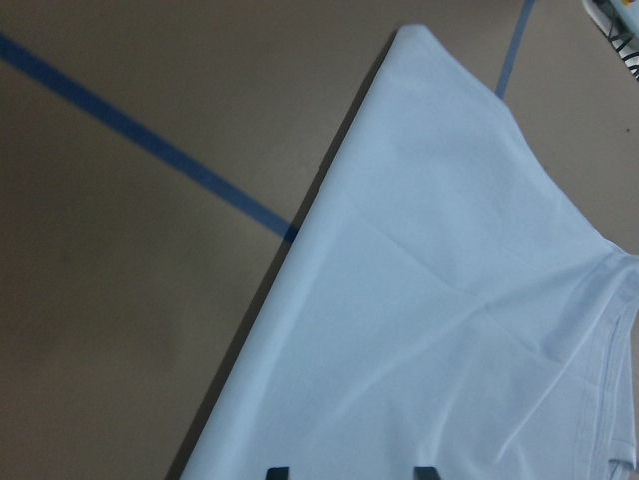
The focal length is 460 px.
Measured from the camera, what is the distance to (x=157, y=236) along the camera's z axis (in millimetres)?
220

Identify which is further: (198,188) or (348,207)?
(348,207)

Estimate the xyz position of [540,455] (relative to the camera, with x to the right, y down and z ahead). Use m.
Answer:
(0.164, 0.158, 0.344)

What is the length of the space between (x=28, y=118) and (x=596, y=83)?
1.693 ft

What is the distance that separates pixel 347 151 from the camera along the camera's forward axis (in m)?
0.28

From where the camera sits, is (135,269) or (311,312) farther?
(311,312)

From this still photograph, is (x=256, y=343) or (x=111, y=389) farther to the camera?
(x=256, y=343)

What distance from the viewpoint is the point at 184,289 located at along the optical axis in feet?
0.74

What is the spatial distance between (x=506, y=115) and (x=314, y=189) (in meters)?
0.20

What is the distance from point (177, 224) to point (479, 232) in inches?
8.49

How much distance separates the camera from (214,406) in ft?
0.74

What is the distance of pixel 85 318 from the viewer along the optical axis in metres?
0.20

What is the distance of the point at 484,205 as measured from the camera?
343 millimetres

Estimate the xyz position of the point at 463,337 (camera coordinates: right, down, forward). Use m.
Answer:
(0.098, 0.064, 0.315)

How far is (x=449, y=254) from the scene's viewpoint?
12.50 inches

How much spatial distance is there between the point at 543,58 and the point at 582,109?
2.81 inches

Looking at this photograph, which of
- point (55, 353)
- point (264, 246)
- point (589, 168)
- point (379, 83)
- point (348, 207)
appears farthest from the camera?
point (589, 168)

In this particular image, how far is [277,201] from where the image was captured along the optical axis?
0.26m

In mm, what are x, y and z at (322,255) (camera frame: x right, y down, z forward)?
(2, 7, 265)

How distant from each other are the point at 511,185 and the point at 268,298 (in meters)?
0.23

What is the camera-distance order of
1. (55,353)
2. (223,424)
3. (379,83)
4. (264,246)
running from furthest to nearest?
(379,83) → (264,246) → (223,424) → (55,353)

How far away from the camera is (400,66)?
0.32m

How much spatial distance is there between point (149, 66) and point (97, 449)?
6.99 inches
